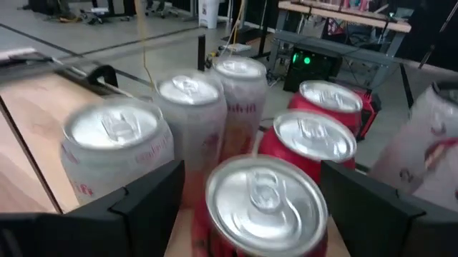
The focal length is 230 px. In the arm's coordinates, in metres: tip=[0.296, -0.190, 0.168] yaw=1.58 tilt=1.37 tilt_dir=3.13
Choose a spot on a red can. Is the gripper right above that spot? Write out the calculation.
Red can: pixel (308, 138)
Spot straight below the gripper: (252, 177)
Error right in the image ≈ 0.038 m
Error up in the image ≈ 0.039 m
Image right, in the arm's axes = (cos(yaw), sin(yaw)) = (cos(1.58), sin(1.58)) = (-0.009, 1.000)
Image up, in the arm's axes = (-sin(yaw), cos(yaw)) = (-1.000, -0.009)
Move = error right × image right + error up × image up = 0.038 × (-0.009, 1.000) + 0.039 × (-1.000, -0.009) = (-0.039, 0.038) m
New position = tip + move = (0.296, -0.190) + (-0.039, 0.038) = (0.257, -0.152) m
Distance to move = √((-0.039)² + 0.038²) = 0.054 m
Lined up (within 0.02 m)? 0.054 ≥ 0.02, so no
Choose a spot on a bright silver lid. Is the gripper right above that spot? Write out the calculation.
Bright silver lid: pixel (328, 95)
Spot straight below the gripper: (252, 177)
Error right in the image ≈ 0.073 m
Error up in the image ≈ 0.102 m
Image right, in the arm's axes = (cos(yaw), sin(yaw)) = (cos(1.58), sin(1.58)) = (-0.009, 1.000)
Image up, in the arm's axes = (-sin(yaw), cos(yaw)) = (-1.000, -0.009)
Move = error right × image right + error up × image up = 0.073 × (-0.009, 1.000) + 0.102 × (-1.000, -0.009) = (-0.103, 0.072) m
New position = tip + move = (0.296, -0.190) + (-0.103, 0.072) = (0.193, -0.118) m
Distance to move = √((-0.103)² + 0.072²) = 0.126 m
Lined up (within 0.02 m)? 0.126 ≥ 0.02, so no
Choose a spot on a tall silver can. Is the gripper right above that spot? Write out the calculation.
Tall silver can: pixel (239, 71)
Spot straight below the gripper: (252, 177)
Error right in the image ≈ -0.004 m
Error up in the image ≈ 0.137 m
Image right, in the arm's axes = (cos(yaw), sin(yaw)) = (cos(1.58), sin(1.58)) = (-0.009, 1.000)
Image up, in the arm's axes = (-sin(yaw), cos(yaw)) = (-1.000, -0.009)
Move = error right × image right + error up × image up = -0.004 × (-0.009, 1.000) + 0.137 × (-1.000, -0.009) = (-0.137, -0.005) m
New position = tip + move = (0.296, -0.190) + (-0.137, -0.005) = (0.159, -0.195) m
Distance to move = √((-0.137)² + (-0.005)²) = 0.137 m
Lined up (within 0.02 m)? 0.137 ≥ 0.02, so no
